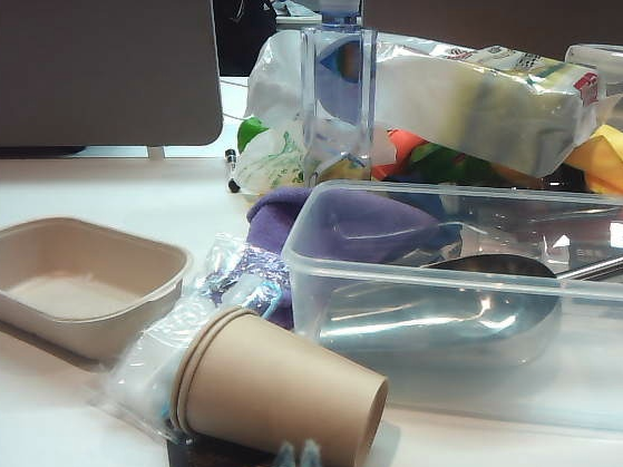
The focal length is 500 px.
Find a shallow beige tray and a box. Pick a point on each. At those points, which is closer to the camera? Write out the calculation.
Shallow beige tray: pixel (76, 283), depth ≈ 44.0 cm
Box: pixel (586, 353), depth ≈ 28.6 cm
Compare the depths: 28.6 < 44.0
Answer: box
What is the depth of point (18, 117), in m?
0.69
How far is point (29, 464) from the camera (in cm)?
27.9
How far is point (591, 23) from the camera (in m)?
0.71
